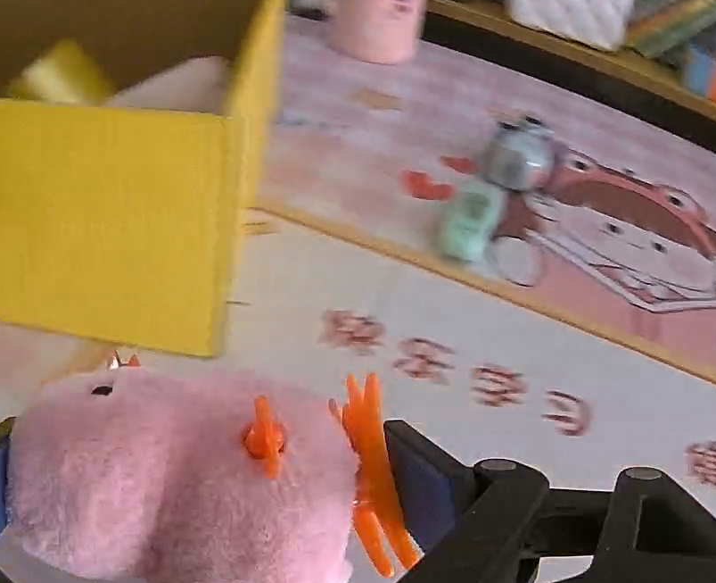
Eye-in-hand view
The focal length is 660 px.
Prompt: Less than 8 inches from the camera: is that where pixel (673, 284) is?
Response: No.

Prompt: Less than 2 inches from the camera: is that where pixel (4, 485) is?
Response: No.

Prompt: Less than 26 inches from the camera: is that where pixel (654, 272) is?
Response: Yes.

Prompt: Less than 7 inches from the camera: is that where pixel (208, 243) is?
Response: No.

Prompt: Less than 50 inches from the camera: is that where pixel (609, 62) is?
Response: Yes.

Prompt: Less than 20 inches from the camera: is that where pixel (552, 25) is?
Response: No.

